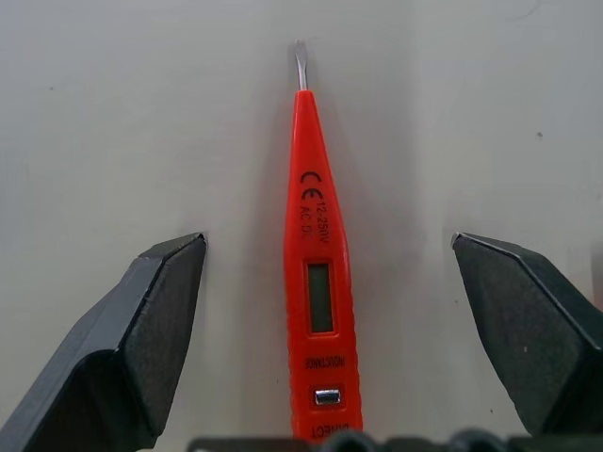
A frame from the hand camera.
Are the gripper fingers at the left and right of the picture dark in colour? Yes, they are dark.
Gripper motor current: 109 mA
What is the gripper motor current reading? 109 mA
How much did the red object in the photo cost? Can't tell from the photo.
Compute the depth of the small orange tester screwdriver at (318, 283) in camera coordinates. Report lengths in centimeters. 9.5
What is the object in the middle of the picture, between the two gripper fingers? A voltage tester screwdriver.
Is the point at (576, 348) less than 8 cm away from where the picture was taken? Yes.
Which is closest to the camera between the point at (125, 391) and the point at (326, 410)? point at (125, 391)
